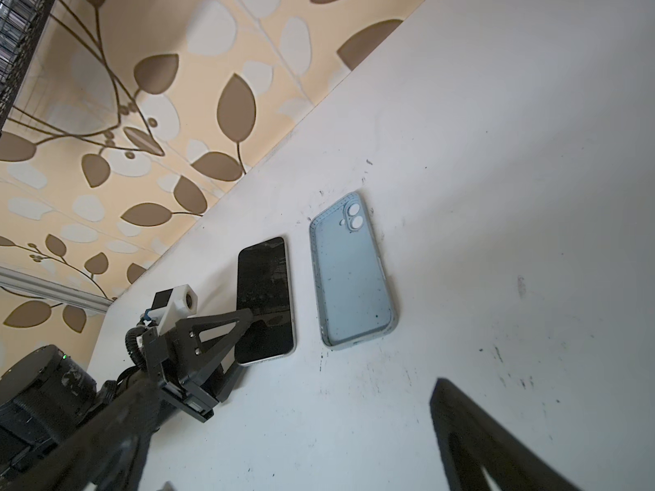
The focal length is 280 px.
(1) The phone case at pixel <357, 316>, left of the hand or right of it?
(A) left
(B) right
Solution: B
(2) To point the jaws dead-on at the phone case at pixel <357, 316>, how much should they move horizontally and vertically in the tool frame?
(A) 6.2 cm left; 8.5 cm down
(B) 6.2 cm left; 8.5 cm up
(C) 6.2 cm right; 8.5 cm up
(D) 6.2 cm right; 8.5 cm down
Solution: D
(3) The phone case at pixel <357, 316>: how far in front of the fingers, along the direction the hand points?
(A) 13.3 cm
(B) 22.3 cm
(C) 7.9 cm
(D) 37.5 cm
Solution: A
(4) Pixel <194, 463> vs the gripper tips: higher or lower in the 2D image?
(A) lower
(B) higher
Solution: A
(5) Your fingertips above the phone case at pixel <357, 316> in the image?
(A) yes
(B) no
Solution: B
